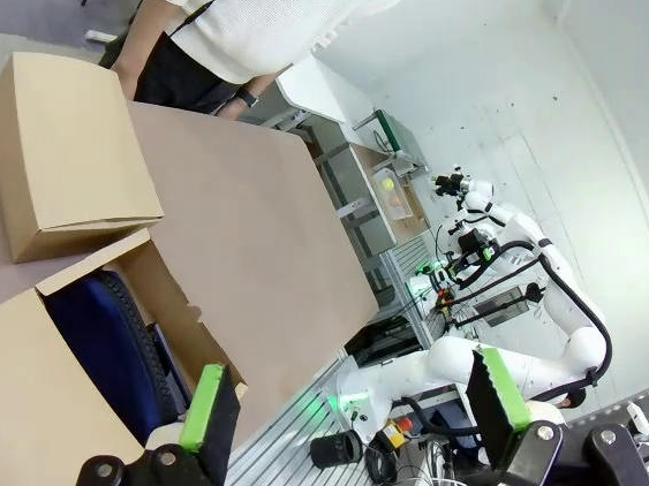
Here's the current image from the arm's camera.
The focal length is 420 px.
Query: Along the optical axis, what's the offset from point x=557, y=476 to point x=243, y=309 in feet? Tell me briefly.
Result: The depth of point x=243, y=309 exceeds that of point x=557, y=476 by 2.1 feet.
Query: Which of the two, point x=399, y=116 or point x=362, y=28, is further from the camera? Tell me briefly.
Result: Of point x=399, y=116 and point x=362, y=28, the one with the larger depth is point x=399, y=116.
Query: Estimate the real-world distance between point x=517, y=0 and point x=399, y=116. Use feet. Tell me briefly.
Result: Taking depth into account, point x=517, y=0 and point x=399, y=116 are 4.6 feet apart.
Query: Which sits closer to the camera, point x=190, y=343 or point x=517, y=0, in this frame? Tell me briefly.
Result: Between point x=190, y=343 and point x=517, y=0, the lens is nearest to point x=190, y=343.
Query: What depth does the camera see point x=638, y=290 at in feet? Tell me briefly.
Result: The depth of point x=638, y=290 is 9.0 feet.
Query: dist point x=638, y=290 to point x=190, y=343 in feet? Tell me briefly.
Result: The Euclidean distance from point x=638, y=290 to point x=190, y=343 measures 11.7 feet.
